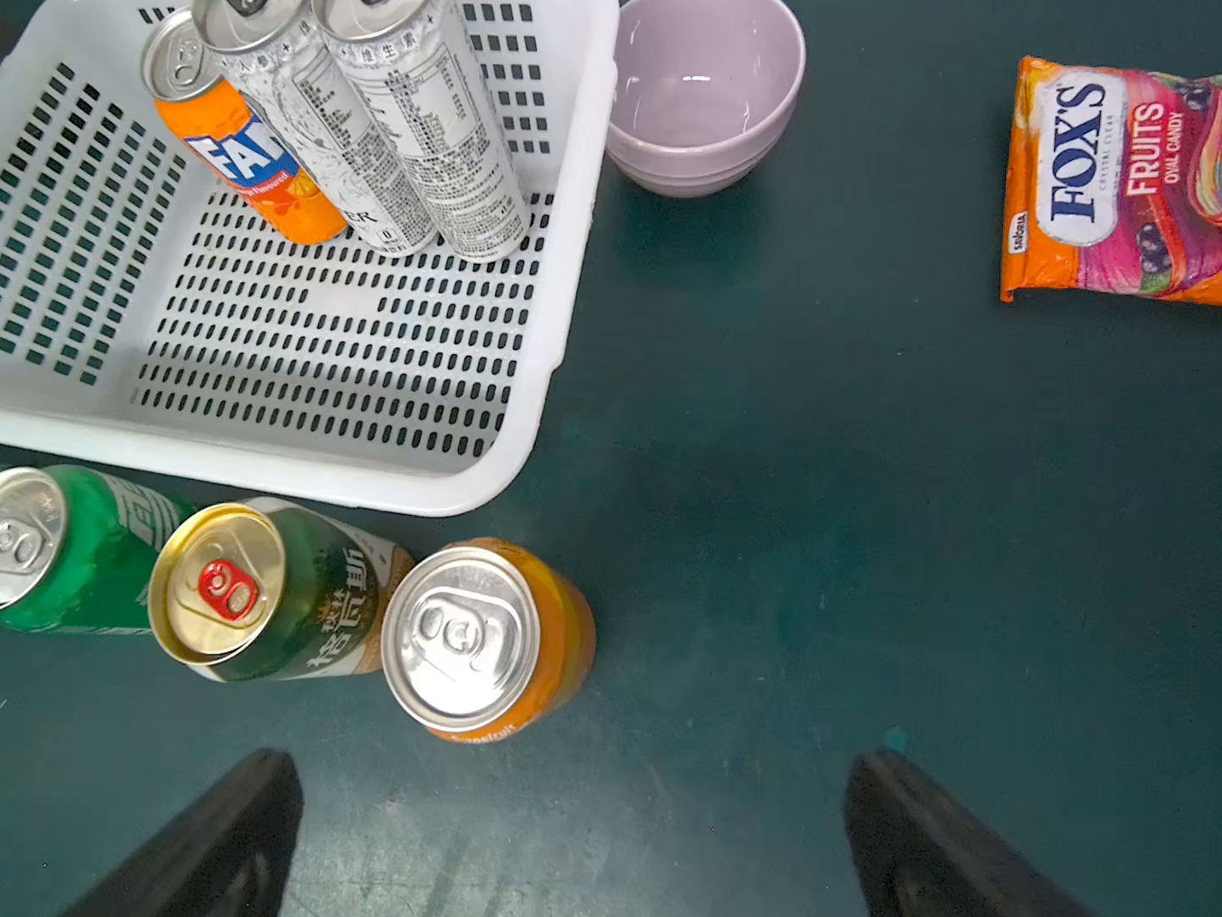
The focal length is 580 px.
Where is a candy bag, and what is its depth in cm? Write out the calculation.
Location: (1179, 180)
Edges: (1182, 78), (1182, 301)
Size in the image = 301 − 78 = 223 px
Physical size ≈ 11.2 cm
Depth = focal length × physical size / size in the image = 580 × 11.2 / 223 = 29.1 cm
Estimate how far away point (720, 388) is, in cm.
32.7
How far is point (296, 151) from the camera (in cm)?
29.2
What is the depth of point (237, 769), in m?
0.08
